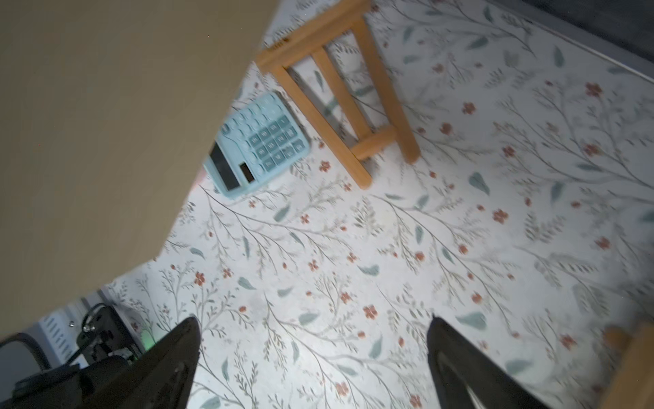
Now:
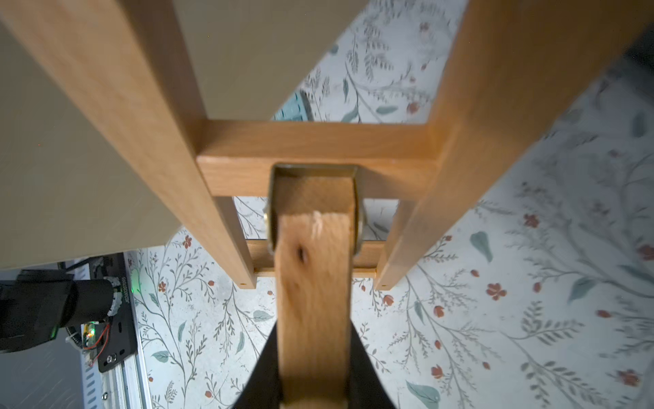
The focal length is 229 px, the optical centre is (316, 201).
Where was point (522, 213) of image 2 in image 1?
[500, 147]
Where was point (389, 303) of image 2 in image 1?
[421, 258]
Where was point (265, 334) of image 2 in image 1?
[317, 333]
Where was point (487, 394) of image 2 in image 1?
[518, 297]
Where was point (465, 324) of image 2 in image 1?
[486, 251]
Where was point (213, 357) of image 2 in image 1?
[271, 378]
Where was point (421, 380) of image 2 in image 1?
[467, 310]
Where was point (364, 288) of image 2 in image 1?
[396, 254]
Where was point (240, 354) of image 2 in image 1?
[298, 363]
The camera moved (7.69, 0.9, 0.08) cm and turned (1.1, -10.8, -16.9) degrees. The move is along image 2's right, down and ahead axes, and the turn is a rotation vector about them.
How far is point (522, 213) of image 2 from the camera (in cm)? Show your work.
Match in image 1: (500, 147)
Lens distortion: small
Corrected for the turn = (500, 147) rotated by (-1.1, 10.8, 16.9) degrees = (593, 215)
Disparity in x = 593 - 522 = 71 px
Pixels from centre = 593 - 316 = 277 px
Depth = (focal length * move right - pixels from centre * move ahead) / disparity = (229 * 7.69 - 277 * 0.08) / 71 = (1761.01 - 22.16) / 71 = 1738.85 / 71 = 24.5 cm
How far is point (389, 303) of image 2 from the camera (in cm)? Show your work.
Match in image 1: (421, 258)
Lens distortion: small, but non-square pixels can throw off triangulation
Estimated depth ≈ 26.7 cm
